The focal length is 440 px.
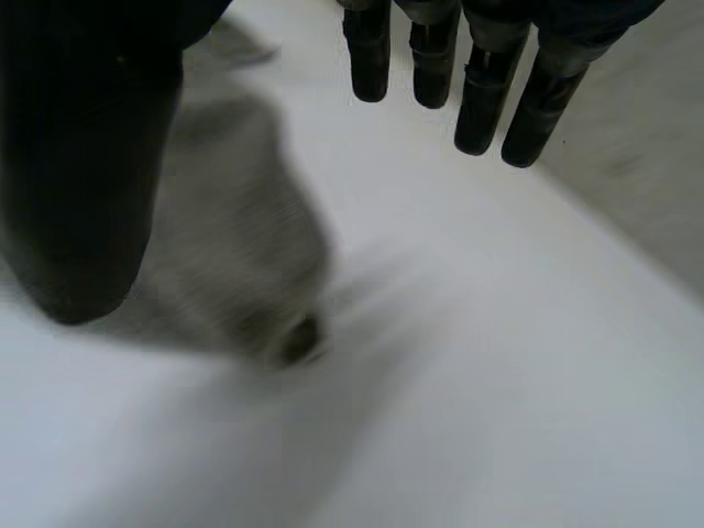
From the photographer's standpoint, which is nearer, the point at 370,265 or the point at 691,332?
the point at 370,265

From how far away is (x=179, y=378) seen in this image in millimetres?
209

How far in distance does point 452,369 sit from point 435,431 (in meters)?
0.051

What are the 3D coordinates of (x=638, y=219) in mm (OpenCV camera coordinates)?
(388, -55, 574)

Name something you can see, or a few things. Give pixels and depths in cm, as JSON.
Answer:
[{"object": "towel", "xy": [220, 232], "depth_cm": 27.2}]

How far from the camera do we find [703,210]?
1.729 ft

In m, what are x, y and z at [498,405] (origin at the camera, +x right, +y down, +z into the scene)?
(0.099, 0.095, 0.284)

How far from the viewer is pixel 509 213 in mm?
478

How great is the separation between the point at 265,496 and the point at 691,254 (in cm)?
60.5

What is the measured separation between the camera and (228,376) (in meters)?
0.218

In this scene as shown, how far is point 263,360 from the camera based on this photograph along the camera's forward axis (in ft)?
0.764

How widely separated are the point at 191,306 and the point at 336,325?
8.5 centimetres

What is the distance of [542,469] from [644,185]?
1.492 feet

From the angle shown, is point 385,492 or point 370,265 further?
point 370,265

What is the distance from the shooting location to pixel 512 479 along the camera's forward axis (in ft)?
0.827

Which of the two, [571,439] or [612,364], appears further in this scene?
[612,364]

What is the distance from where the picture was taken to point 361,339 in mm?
271

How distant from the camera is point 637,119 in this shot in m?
0.543
